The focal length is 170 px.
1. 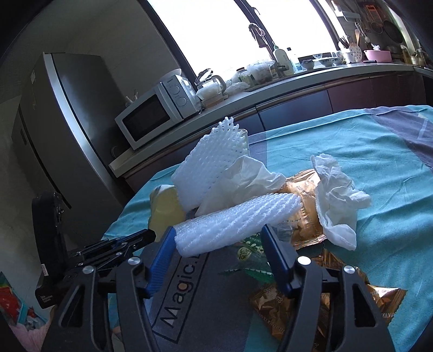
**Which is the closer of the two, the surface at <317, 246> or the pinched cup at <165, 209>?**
the surface at <317, 246>

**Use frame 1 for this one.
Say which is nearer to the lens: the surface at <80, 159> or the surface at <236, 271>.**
the surface at <236, 271>

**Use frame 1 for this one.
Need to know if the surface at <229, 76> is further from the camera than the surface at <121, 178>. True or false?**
true

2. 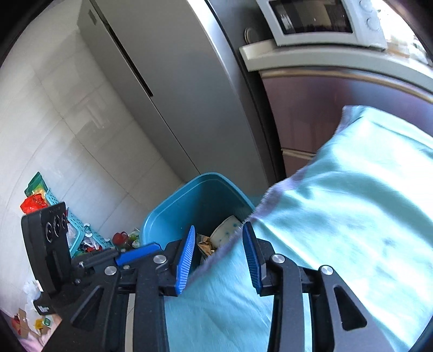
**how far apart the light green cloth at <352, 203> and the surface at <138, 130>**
136.3 cm

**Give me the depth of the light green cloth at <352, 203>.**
11.7 cm

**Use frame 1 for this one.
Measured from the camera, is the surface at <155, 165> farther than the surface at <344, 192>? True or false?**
true

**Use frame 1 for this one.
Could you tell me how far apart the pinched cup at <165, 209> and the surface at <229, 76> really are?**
119.5 cm

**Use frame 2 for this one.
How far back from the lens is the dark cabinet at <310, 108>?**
41.5 cm

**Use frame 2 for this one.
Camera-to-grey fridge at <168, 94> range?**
63.3 cm

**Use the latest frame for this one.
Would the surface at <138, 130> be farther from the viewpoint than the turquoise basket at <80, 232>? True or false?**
true

